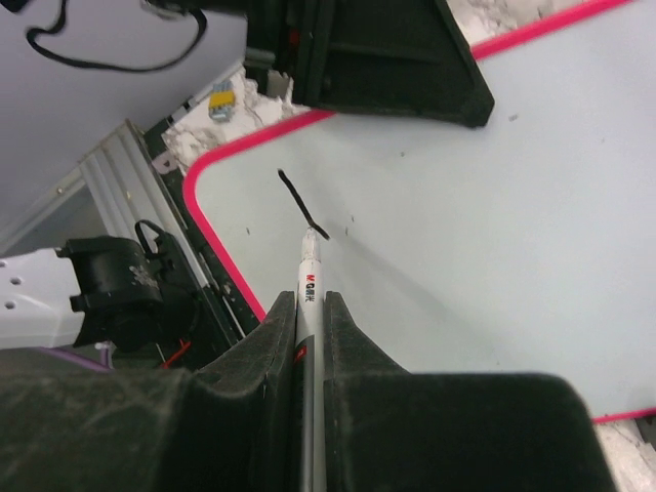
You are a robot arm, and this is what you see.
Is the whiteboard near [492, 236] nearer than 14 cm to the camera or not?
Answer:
No
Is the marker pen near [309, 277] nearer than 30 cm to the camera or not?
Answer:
Yes
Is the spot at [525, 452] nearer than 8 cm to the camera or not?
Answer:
Yes
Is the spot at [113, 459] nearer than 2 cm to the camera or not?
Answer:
No
